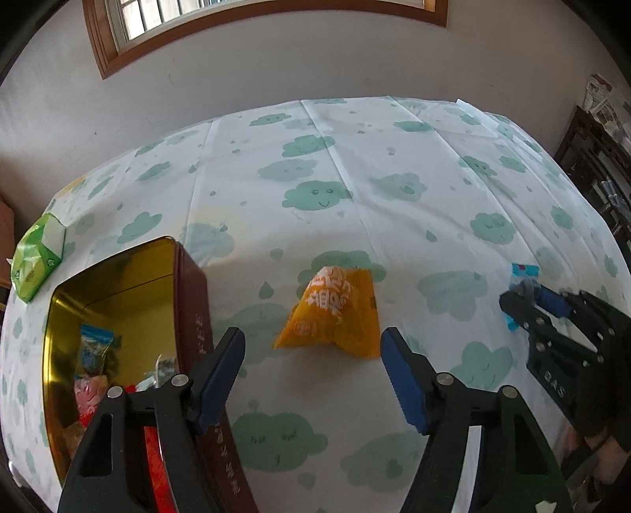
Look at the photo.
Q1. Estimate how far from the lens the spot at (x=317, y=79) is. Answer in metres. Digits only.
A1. 0.813

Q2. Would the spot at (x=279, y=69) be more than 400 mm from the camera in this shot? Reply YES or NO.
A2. YES.

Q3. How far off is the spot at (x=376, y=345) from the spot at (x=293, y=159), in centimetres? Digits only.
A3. 22.5

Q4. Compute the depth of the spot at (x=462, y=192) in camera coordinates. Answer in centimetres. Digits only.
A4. 23.3

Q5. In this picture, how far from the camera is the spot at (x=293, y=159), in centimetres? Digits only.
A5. 27.0

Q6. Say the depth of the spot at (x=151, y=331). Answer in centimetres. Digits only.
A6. 16.8

